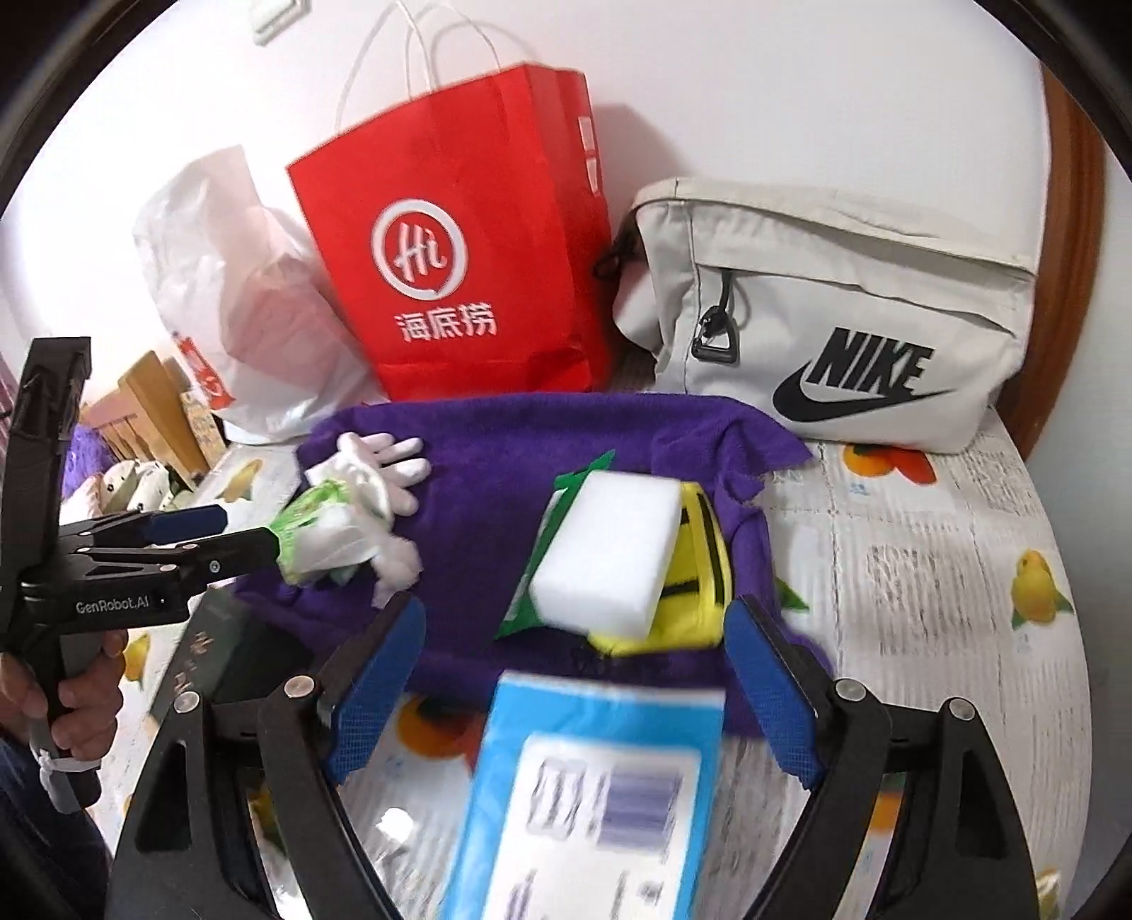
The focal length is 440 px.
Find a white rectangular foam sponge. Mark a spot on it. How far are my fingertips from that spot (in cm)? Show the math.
Where the fingertips would meet: pixel (579, 601), depth: about 12.9 cm
White rectangular foam sponge: pixel (599, 579), depth: about 17.6 cm
Ahead = object depth - fingertip depth = 17.6 - 12.9 = 4.7 cm
Right of the fingertips: about 0.9 cm
Down from the fingertips: about 0.4 cm
Straight-line distance = sqrt(ahead^2 + right^2 + down^2) = sqrt(4.7^2 + 0.9^2 + 0.4^2) = 4.8 cm
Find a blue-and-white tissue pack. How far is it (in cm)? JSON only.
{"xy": [587, 819], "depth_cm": 11.7}
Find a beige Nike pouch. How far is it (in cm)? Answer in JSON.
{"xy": [858, 318], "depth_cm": 22.1}
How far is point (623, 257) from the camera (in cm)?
32.8
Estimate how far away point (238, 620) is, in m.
0.190
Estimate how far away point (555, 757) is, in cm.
13.4
